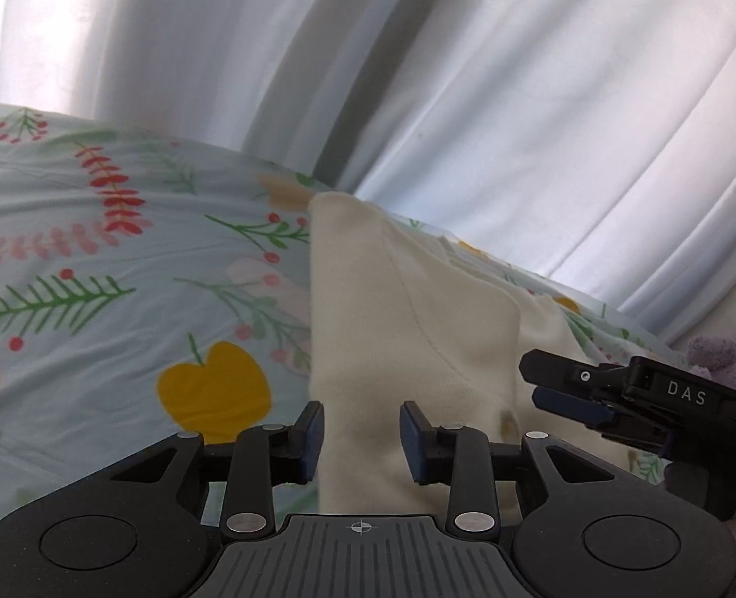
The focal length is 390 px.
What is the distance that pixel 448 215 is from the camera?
51.3 centimetres

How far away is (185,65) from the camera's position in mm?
318

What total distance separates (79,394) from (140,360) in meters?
0.042

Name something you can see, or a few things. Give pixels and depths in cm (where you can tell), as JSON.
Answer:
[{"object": "cream garment", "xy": [410, 327]}, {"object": "purple plush toy", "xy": [721, 348]}, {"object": "floral bedsheet", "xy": [100, 307], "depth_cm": 19.5}, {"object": "white curtain", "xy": [514, 131], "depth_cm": 41.9}]

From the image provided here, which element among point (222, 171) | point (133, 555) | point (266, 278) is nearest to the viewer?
point (133, 555)

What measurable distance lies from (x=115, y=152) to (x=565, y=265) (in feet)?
2.077

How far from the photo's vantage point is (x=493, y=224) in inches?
20.78

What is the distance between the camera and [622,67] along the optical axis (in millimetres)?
338

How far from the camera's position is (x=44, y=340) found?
161mm

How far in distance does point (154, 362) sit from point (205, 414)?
0.042 m

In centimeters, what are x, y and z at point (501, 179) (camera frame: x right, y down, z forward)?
(17.5, -15.8, 47.3)

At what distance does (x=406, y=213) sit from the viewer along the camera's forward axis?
502 mm

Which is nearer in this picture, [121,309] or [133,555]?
[133,555]

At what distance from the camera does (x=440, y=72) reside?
14.43 inches

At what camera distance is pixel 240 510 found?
0.203 feet

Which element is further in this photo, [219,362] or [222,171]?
[222,171]

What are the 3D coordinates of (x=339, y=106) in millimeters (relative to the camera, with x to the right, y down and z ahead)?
(-30, -210, 383)

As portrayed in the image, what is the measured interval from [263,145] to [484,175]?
27.5 cm
